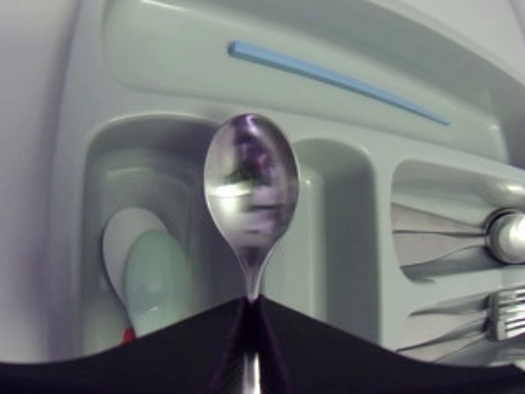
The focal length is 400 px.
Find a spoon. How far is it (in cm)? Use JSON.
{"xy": [250, 171], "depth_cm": 11.3}
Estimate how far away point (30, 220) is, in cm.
13.0
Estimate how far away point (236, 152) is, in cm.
11.3
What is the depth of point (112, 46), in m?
0.153
